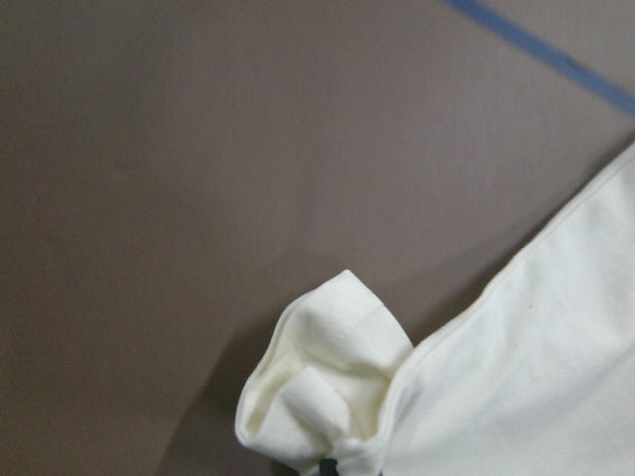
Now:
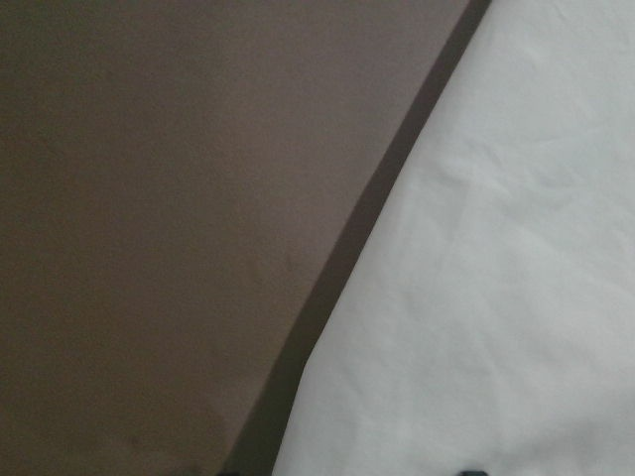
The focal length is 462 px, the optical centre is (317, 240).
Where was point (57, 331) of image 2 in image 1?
out of view
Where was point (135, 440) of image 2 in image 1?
out of view
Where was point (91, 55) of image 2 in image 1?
out of view
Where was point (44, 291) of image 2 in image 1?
out of view
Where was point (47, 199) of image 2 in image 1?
out of view
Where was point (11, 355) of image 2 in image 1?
out of view
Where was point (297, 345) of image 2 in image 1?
out of view
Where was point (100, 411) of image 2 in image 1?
out of view
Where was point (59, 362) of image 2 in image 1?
out of view
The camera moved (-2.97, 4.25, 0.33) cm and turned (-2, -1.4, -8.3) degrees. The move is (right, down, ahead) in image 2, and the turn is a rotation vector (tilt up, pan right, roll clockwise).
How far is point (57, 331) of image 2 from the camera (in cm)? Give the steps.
In image 1: out of view, so can't triangulate
Estimated depth ≈ 14.7 cm
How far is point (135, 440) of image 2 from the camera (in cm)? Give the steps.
In image 1: out of view, so can't triangulate
Estimated depth ≈ 15.0 cm
